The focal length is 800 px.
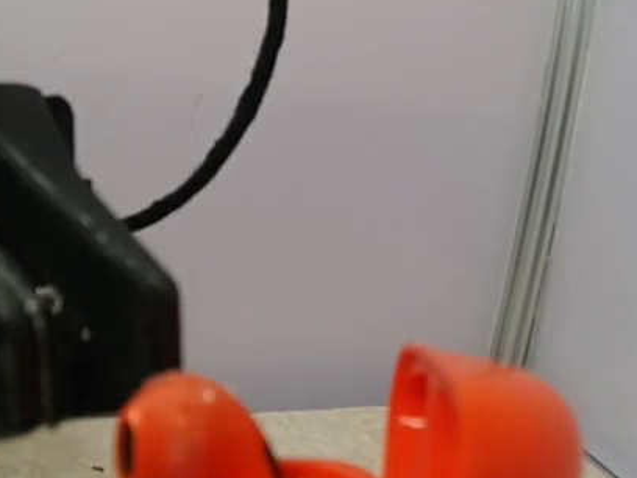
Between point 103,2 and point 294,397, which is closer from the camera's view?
point 103,2

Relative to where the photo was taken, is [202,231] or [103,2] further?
[202,231]

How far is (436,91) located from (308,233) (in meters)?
0.203

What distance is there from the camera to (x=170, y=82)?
2.358 feet

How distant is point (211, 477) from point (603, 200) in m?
0.823

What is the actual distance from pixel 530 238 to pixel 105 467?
21.30 inches

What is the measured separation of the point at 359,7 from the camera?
2.531 feet

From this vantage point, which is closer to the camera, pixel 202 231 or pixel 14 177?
pixel 14 177

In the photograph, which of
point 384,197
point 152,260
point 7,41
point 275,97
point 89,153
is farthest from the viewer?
point 384,197

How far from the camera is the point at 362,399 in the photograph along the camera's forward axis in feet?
2.999

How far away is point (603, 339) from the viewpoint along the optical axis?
83.5cm

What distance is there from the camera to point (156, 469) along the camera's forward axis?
84mm

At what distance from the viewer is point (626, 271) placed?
0.808 metres

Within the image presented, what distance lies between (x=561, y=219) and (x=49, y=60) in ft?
1.926

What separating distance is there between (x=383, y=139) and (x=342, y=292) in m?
0.170

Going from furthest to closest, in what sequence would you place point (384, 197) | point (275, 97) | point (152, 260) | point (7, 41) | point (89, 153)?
point (384, 197) → point (275, 97) → point (89, 153) → point (7, 41) → point (152, 260)

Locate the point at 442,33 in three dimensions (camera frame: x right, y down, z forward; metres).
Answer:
(0.131, -0.215, 0.817)

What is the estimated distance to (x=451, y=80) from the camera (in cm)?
83.8

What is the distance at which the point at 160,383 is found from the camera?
88 mm

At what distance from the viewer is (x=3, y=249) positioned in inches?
4.93

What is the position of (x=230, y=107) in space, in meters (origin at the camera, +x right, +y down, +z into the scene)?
(-0.084, -0.125, 0.748)

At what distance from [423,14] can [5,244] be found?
2.407ft

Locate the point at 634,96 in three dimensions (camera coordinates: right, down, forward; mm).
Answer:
(333, -148, 800)
